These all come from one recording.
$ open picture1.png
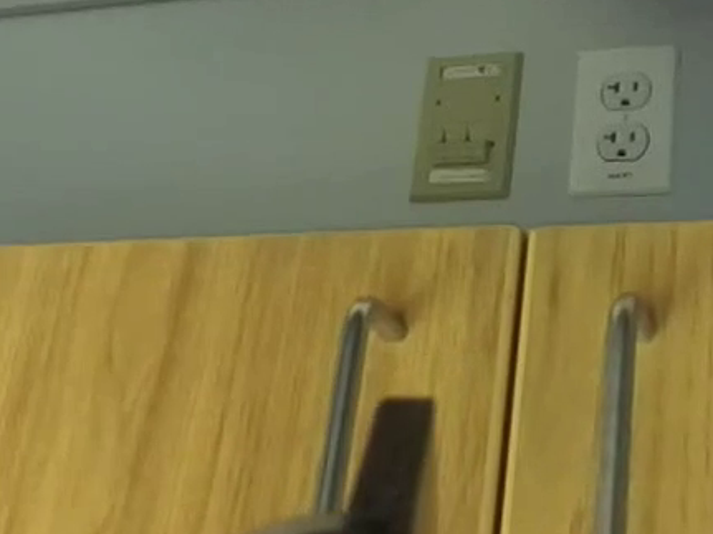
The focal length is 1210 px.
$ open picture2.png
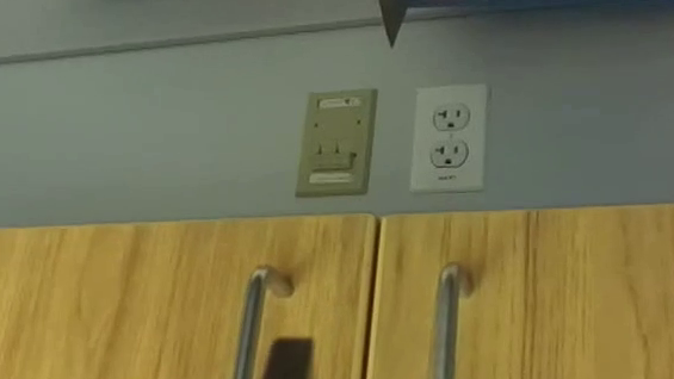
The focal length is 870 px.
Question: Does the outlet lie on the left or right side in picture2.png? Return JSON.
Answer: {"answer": "right"}

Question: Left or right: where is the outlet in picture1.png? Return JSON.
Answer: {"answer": "right"}

